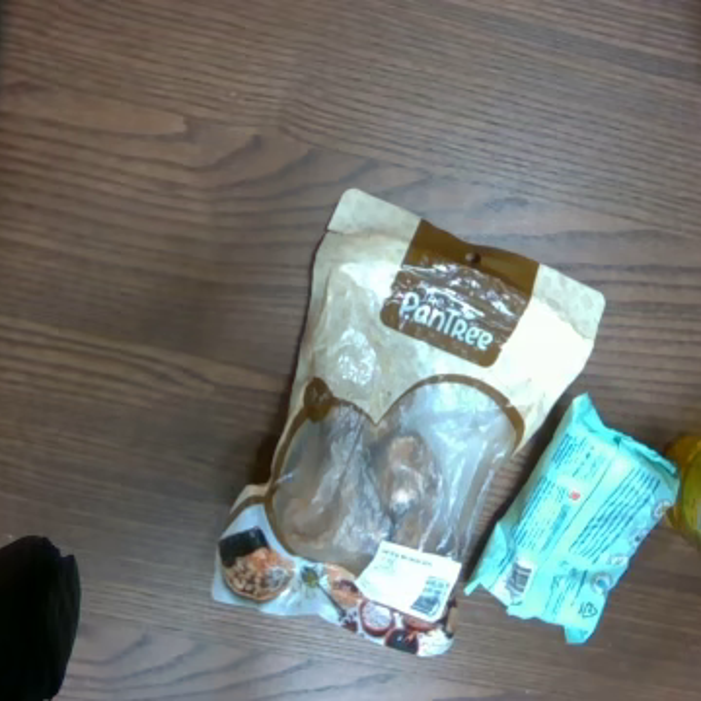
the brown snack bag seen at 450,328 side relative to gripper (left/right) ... Right.
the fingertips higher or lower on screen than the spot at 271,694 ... Higher.
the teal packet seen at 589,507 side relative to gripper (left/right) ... Right.
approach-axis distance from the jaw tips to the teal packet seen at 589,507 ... 19.8 cm.
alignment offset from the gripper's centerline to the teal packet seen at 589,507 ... 11.6 cm to the right, 15.2 cm down.
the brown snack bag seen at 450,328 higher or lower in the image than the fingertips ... Higher.
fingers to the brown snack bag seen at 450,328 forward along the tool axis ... 23.8 cm.
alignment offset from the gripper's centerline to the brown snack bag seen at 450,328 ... 4.1 cm to the right, 6.4 cm down.
